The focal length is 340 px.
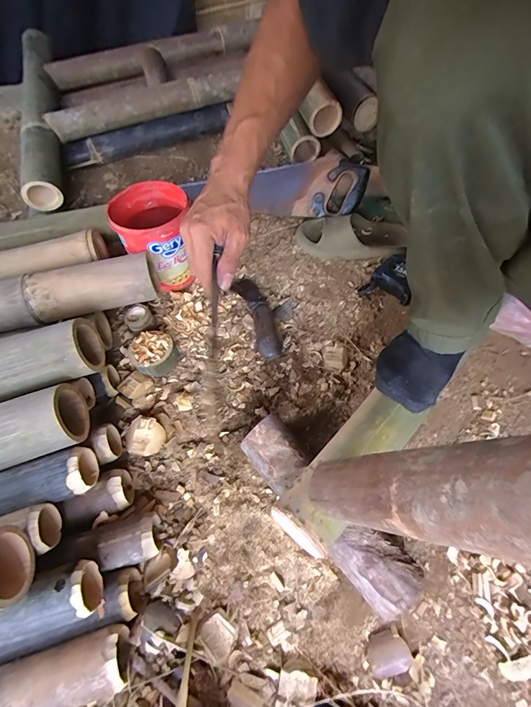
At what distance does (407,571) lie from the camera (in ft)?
1.32

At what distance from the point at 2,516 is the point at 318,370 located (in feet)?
1.57

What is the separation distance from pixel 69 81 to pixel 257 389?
0.98 metres

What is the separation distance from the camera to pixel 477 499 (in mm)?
160

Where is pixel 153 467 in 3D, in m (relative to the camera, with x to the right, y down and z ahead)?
(-0.172, 0.175, 0.528)

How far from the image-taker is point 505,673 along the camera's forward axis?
39.3cm

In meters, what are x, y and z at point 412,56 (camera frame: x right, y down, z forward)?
(0.077, -0.156, 0.180)

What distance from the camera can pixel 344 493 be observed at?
11.18 inches

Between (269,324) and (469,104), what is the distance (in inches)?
16.90

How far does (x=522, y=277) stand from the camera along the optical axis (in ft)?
1.09

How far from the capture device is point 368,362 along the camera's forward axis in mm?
603

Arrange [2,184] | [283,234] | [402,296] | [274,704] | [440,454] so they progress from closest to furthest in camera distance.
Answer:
1. [440,454]
2. [274,704]
3. [402,296]
4. [283,234]
5. [2,184]

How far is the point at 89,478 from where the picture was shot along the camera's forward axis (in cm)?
45.5

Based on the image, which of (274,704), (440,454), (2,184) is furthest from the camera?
(2,184)

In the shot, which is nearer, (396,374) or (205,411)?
(396,374)

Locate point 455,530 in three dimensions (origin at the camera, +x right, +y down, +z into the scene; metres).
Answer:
(0.097, 0.090, 0.175)

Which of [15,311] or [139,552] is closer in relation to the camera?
[139,552]

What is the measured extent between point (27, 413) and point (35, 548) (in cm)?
15.4

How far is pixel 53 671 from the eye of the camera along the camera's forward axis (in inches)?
14.14

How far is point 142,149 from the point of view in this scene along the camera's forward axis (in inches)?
35.45

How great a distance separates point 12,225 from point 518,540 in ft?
3.03

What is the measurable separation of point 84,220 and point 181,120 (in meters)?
0.37

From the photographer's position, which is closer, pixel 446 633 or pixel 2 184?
pixel 446 633
